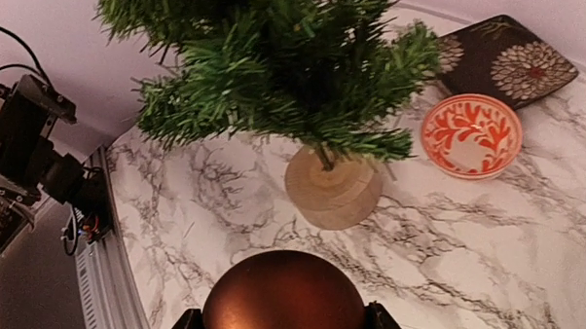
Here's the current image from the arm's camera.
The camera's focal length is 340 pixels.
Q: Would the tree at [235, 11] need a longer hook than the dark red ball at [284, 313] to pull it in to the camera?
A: yes
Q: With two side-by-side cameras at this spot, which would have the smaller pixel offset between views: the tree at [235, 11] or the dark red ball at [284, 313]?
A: the tree
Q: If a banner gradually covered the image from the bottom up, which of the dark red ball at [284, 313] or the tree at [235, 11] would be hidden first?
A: the dark red ball
